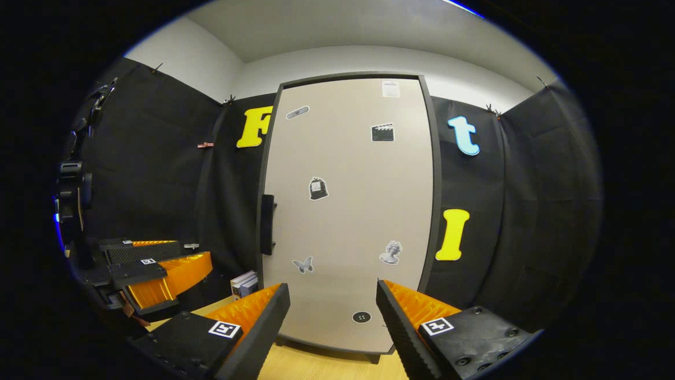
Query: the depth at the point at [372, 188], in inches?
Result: The range from the camera to the point at [372, 188] is 12.6 inches.
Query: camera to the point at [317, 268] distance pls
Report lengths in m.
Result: From the viewpoint of this photo, the point at [317, 268] is 0.331 meters away.
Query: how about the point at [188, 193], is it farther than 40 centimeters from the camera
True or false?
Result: true
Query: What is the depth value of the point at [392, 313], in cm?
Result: Along the camera's viewing axis, the point at [392, 313] is 8.7 centimeters out.
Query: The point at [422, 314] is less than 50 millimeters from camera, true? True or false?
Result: false
